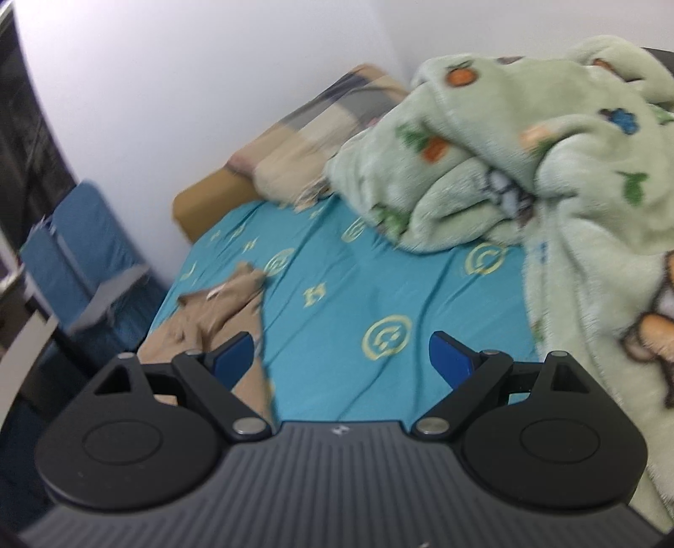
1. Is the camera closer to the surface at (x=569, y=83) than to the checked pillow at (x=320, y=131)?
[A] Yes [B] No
[A] Yes
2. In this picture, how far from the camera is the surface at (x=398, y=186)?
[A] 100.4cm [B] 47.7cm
[B] 47.7cm
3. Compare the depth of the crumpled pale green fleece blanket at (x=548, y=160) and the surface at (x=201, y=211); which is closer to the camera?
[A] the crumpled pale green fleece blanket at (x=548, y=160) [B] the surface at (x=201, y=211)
[A] the crumpled pale green fleece blanket at (x=548, y=160)
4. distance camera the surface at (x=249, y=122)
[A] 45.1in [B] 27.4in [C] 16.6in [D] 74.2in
[A] 45.1in
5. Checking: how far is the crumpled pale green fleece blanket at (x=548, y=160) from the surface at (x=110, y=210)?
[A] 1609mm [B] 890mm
[A] 1609mm
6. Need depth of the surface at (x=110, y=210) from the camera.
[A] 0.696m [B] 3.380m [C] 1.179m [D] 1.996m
[C] 1.179m
